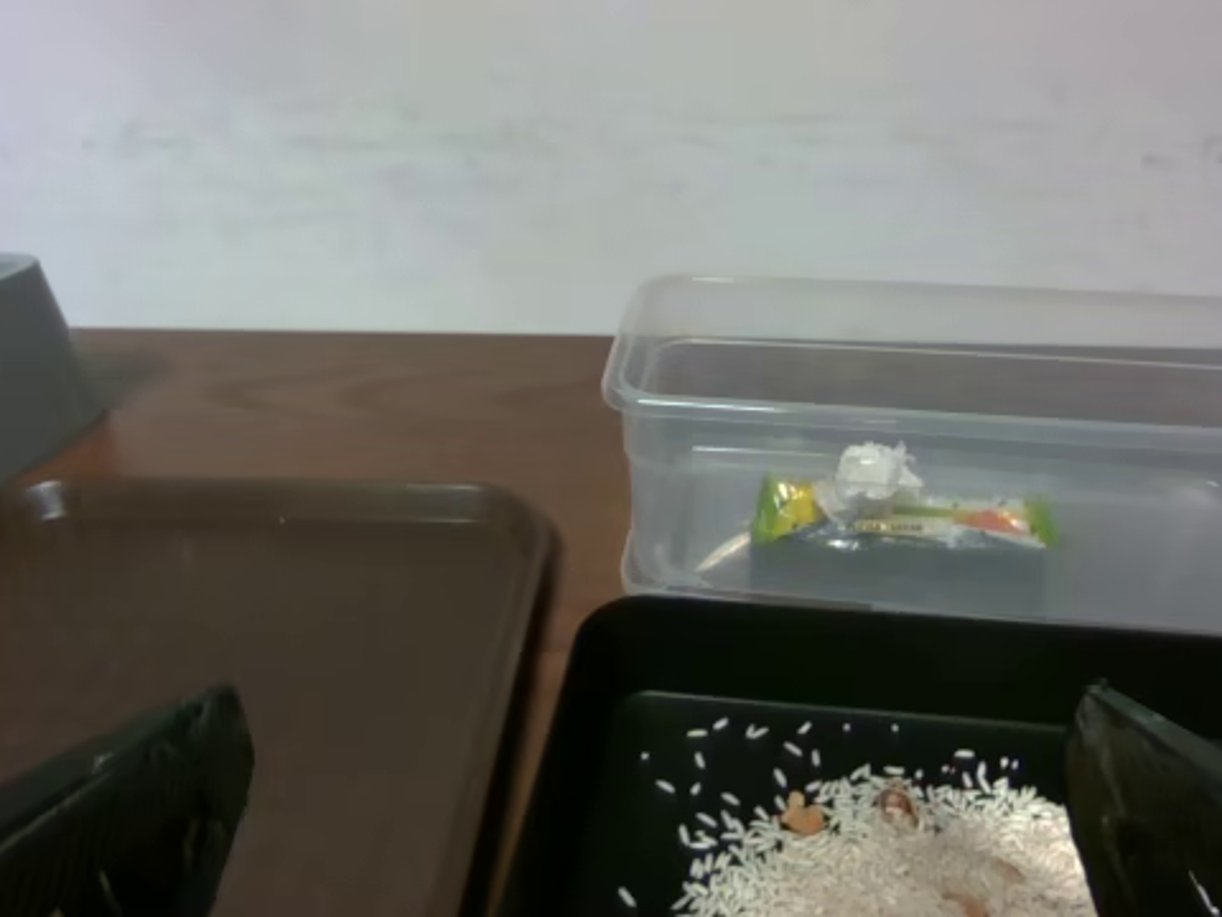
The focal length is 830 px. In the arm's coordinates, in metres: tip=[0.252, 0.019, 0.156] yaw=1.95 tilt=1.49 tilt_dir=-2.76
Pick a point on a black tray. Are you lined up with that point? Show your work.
Black tray: pixel (683, 663)
Where the gripper would land if it went straight down: below the image
Error right in the image ~ 0.006 m
Error up in the image ~ 0.169 m
Image right, in the arm's axes = (cos(yaw), sin(yaw)) = (cos(1.95), sin(1.95)) = (-0.370, 0.929)
Image up, in the arm's axes = (-sin(yaw), cos(yaw)) = (-0.929, -0.370)
Move = error right * image right + error up * image up = 0.006 * (-0.370, 0.929) + 0.169 * (-0.929, -0.370) = (-0.159, -0.057) m
New position = tip + move = (0.252, 0.019) + (-0.159, -0.057) = (0.093, -0.038) m
Distance to move = sqrt((-0.159)**2 + (-0.057)**2) = 0.169 m
Lined up (within 0.02 m)? 0.169 >= 0.02, so no
